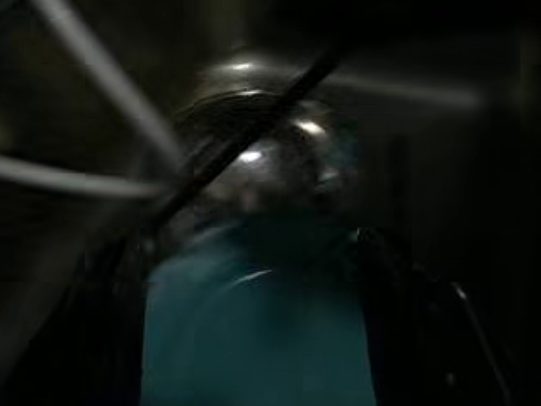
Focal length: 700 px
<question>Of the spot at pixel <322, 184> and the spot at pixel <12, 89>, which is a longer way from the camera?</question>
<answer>spot at pixel <322, 184></answer>
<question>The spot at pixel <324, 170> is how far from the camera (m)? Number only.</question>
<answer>0.495</answer>
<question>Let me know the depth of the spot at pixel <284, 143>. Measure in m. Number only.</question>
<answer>0.499</answer>
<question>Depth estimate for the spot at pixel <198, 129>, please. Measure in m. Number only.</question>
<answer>0.508</answer>
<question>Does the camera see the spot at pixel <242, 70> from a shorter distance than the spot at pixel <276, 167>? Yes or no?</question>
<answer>No.</answer>
